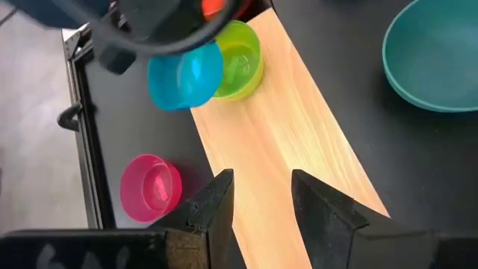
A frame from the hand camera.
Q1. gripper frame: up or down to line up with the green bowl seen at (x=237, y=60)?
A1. up

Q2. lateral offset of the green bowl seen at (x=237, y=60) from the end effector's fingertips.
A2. left 1.7 cm

